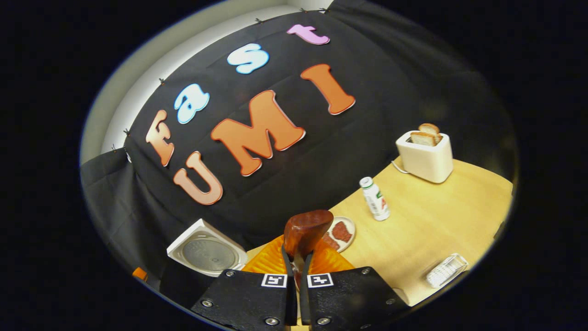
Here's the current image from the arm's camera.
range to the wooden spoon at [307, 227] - 8 cm
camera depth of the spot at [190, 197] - 74 cm
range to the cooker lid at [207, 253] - 31 cm
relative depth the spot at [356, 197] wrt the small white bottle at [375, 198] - 26 cm
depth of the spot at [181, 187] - 71 cm
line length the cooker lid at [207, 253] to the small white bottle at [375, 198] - 54 cm
